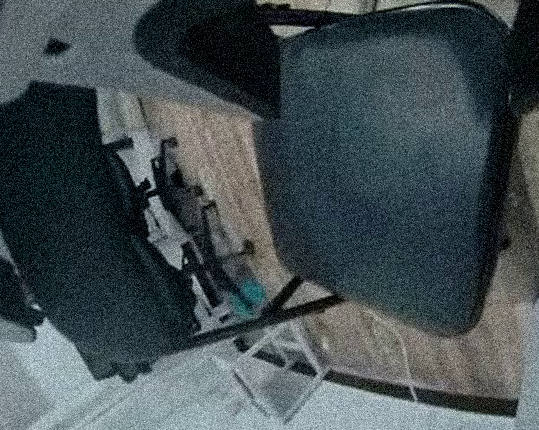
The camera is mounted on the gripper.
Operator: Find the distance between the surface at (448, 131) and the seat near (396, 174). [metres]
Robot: approx. 0.075 meters
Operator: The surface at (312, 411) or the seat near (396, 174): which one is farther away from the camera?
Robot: the surface at (312, 411)
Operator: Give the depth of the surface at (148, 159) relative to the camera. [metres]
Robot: approx. 2.435 meters
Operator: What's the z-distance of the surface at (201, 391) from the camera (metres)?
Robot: approx. 1.077 meters
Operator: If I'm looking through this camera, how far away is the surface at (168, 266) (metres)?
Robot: approx. 1.388 meters
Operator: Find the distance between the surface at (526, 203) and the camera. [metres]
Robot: approx. 0.401 meters
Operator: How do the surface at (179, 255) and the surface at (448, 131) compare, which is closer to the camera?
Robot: the surface at (448, 131)
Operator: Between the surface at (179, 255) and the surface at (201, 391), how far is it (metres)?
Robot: approx. 1.460 meters
